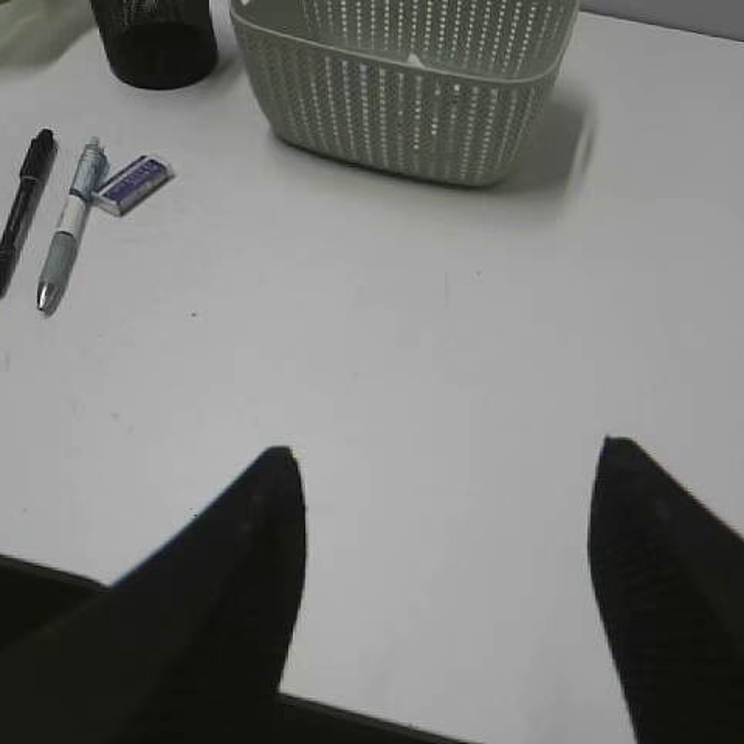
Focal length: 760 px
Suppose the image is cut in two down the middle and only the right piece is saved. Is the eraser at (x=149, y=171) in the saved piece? no
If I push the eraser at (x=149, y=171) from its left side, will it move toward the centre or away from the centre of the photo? toward the centre
